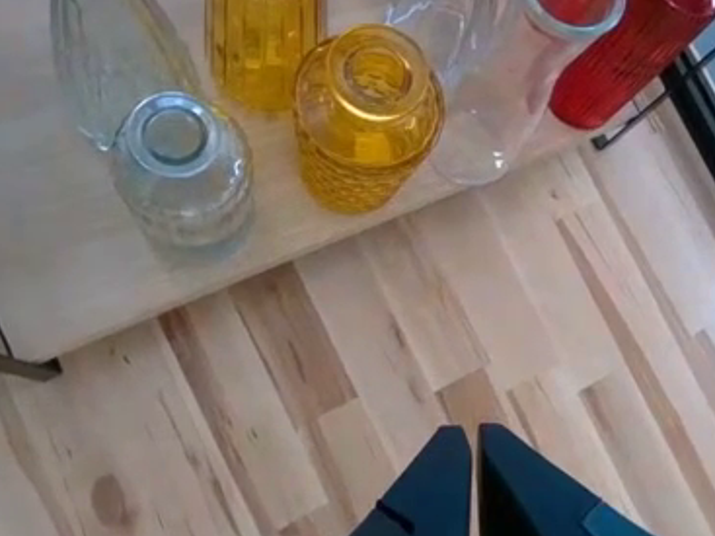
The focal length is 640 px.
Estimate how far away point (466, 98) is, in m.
0.338
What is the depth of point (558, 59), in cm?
27.7
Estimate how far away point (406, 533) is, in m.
0.067
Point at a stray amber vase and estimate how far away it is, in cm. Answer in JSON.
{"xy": [371, 110], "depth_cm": 27.6}
